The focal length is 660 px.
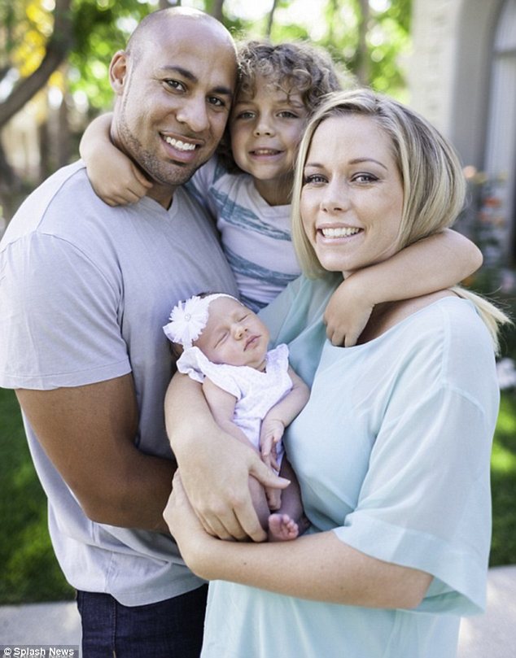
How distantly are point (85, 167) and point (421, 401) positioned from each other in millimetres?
1163

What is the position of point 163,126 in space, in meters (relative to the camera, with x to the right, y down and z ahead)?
(-0.28, -0.60, 1.95)

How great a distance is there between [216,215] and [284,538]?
140 centimetres

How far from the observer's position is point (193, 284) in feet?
6.45

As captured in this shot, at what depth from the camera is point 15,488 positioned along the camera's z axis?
4270 mm

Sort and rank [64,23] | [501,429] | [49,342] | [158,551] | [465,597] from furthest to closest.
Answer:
[64,23]
[501,429]
[158,551]
[49,342]
[465,597]

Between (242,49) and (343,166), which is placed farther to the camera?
(242,49)

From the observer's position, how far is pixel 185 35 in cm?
193

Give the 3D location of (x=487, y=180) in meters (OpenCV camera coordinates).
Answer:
(2.42, -1.57, 6.96)

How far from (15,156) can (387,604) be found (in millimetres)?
29586

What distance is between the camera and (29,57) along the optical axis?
8.02m

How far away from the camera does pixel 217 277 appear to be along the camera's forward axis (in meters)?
2.09

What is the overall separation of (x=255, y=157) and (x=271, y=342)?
2.45 ft

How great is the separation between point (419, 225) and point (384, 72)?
14.4 m

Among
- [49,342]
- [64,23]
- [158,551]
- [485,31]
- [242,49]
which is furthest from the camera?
[485,31]

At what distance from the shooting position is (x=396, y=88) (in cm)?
1809

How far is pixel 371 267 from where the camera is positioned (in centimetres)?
170

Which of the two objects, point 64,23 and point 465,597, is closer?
point 465,597

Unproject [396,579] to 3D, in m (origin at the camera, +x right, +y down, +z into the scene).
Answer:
(0.27, 0.48, 1.27)

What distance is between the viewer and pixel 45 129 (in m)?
11.6

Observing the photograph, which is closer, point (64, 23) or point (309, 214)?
point (309, 214)

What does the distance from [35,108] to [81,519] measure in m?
16.9

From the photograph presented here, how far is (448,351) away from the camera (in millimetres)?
1304
